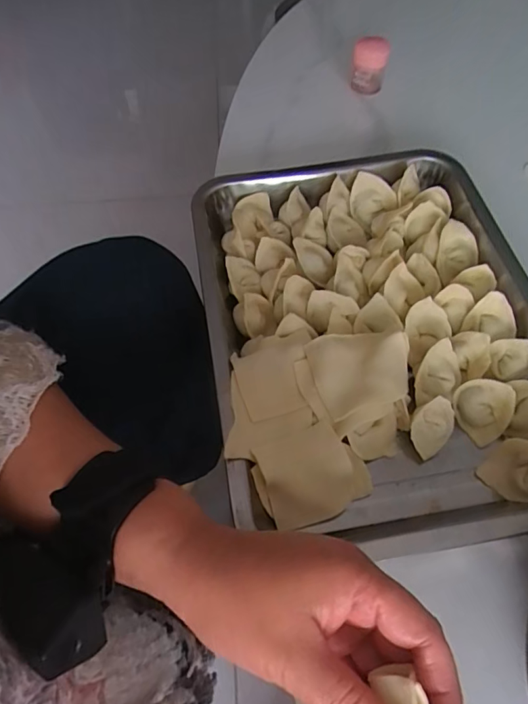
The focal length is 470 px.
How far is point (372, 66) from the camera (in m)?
0.54
